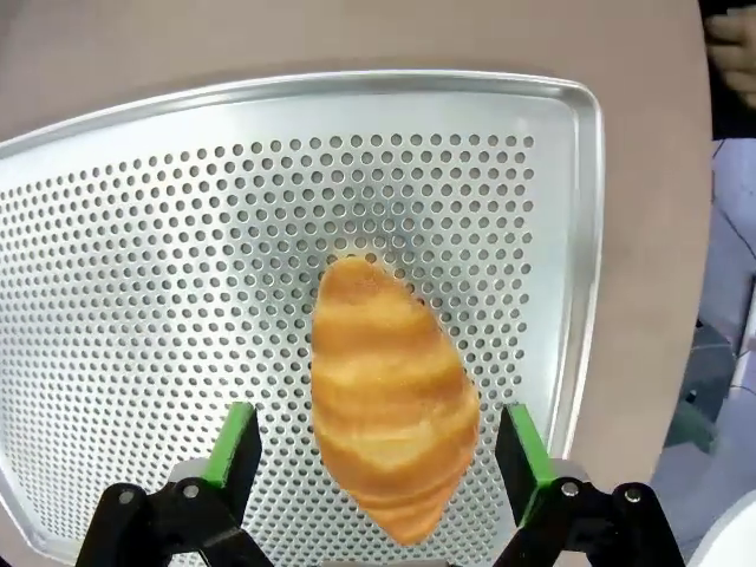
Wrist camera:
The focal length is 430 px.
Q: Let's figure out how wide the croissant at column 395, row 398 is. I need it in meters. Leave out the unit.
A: 0.065
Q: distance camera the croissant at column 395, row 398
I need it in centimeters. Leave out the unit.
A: 14.9
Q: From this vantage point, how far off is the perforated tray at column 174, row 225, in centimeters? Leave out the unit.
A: 17.4
